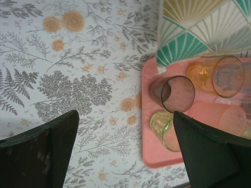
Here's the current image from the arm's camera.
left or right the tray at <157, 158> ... Right.
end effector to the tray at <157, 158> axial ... 4.4 centimeters.
